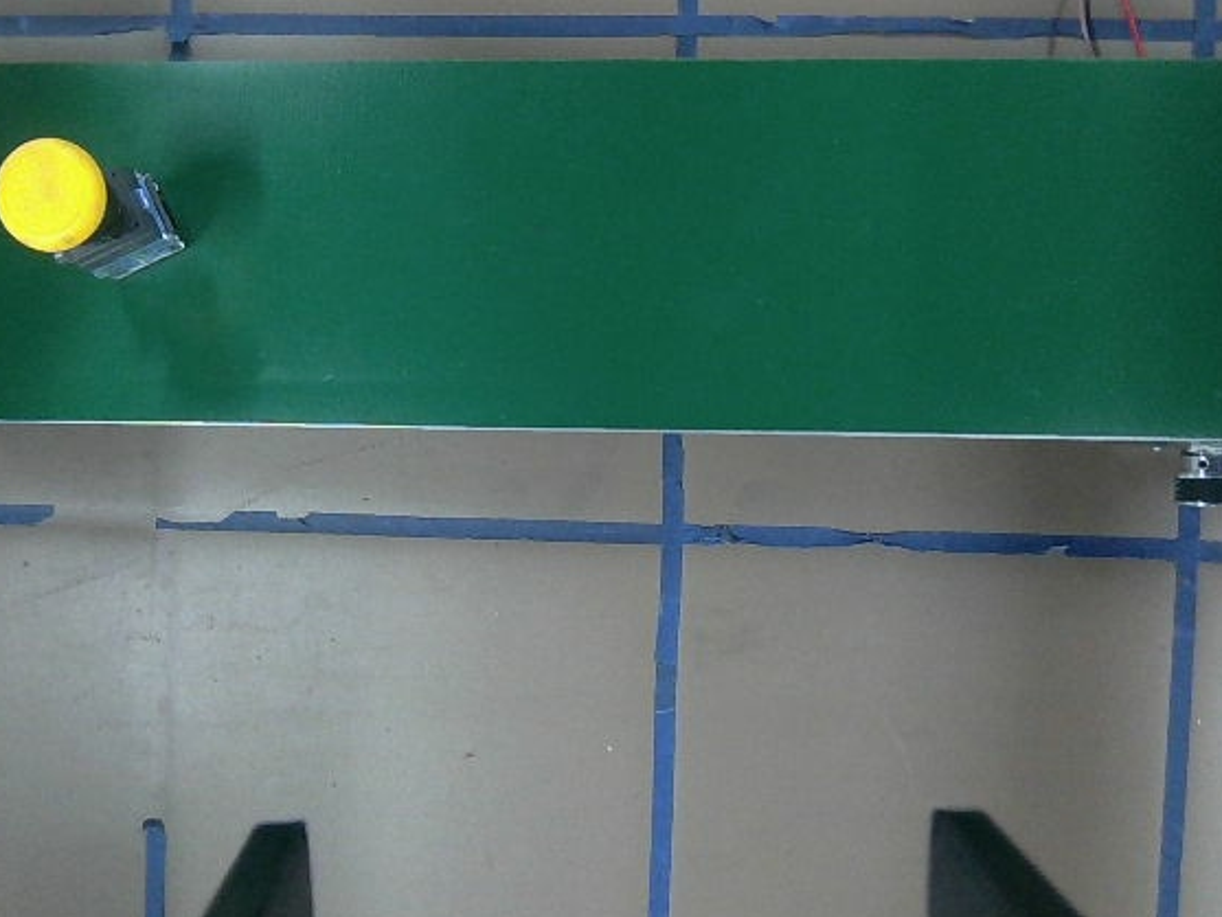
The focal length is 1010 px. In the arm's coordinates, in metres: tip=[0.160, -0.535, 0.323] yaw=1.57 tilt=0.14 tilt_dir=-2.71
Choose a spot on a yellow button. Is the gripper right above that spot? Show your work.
Yellow button: at (47, 191)
Going straight down, the gripper lands at: (608, 620)
Error right in the picture ≈ -0.192 m
Error up in the picture ≈ 0.168 m
Picture right, in the arm's axes = (cos(yaw), sin(yaw)) = (cos(1.57), sin(1.57)) = (0.001, 1.000)
Picture up, in the arm's axes = (-sin(yaw), cos(yaw)) = (-1.000, 0.001)
Move = error right · picture right + error up · picture up = -0.192 · (0.001, 1.000) + 0.168 · (-1.000, 0.001) = (-0.168, -0.192) m
Target = tip + move = (0.160, -0.535) + (-0.168, -0.192) = (-0.008, -0.727) m
Distance to move = √((-0.168)² + (-0.192)²) = 0.255 m
Lined up (within 0.02 m)? 0.255 ≥ 0.02, so no
